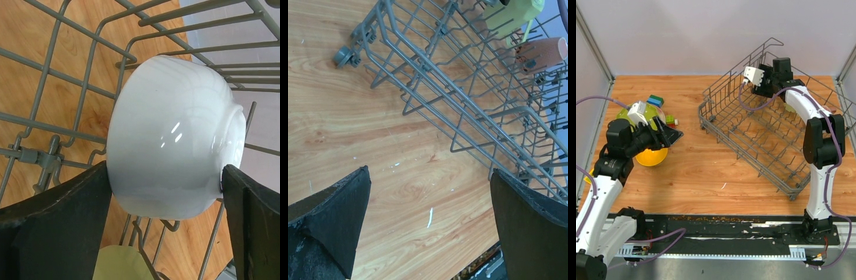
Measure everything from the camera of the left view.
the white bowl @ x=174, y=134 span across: 8 centimeters.
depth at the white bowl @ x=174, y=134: 12 centimeters.
